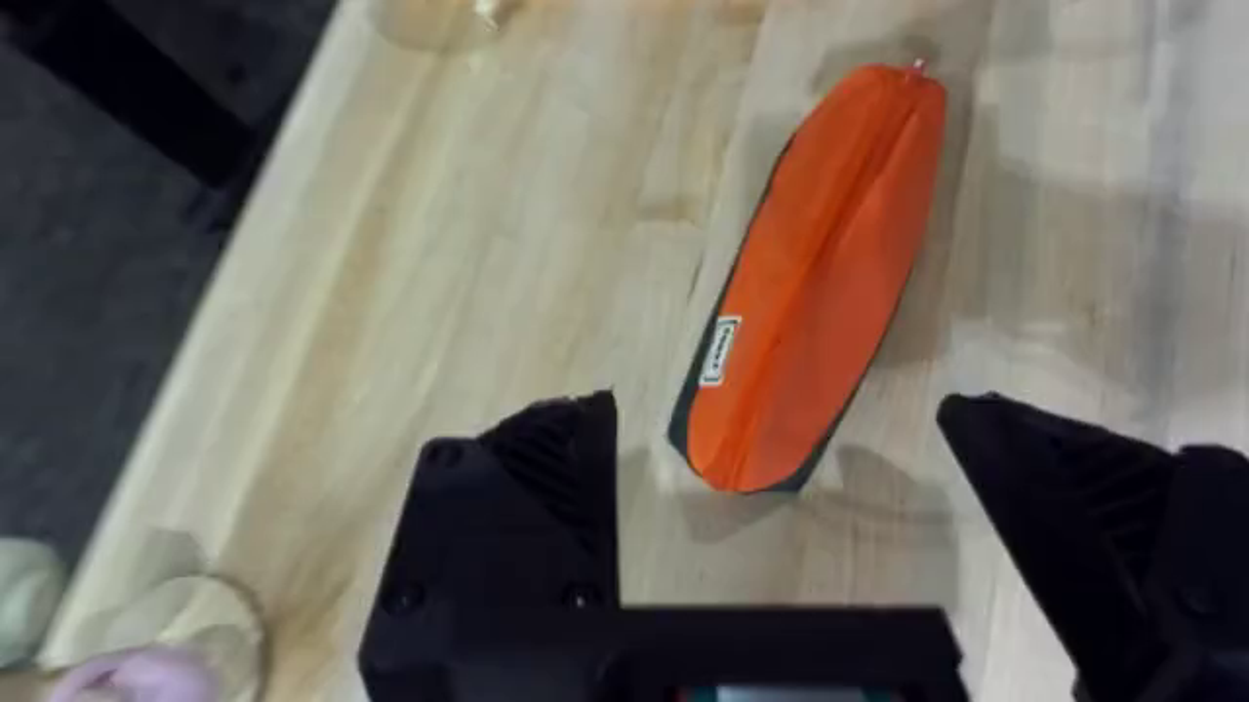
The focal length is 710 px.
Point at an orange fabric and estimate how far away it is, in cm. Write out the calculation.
Position in the image: (834, 234)
Edges: (733, 490), (901, 70)
Size in pixels = √((901 − 733)² + (490 − 70)²) = 452 px
Physical size ≈ 22.6 cm
Distance from the camera = focal length × physical size / size in pixels = 710 × 22.6 / 452 = 35.5 cm
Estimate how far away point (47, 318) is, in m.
1.572
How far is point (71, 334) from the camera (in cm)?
155.1
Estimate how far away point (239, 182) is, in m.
1.550
